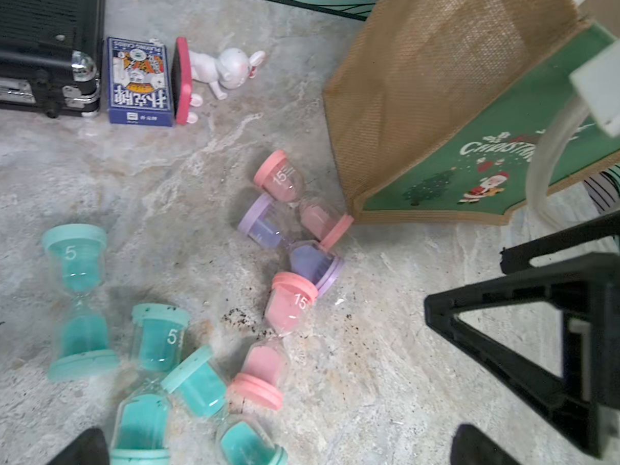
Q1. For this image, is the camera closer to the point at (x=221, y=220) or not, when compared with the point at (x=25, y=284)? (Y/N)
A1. N

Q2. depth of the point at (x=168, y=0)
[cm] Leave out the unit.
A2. 41.8

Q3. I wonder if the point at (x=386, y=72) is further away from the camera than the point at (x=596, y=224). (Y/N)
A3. Y

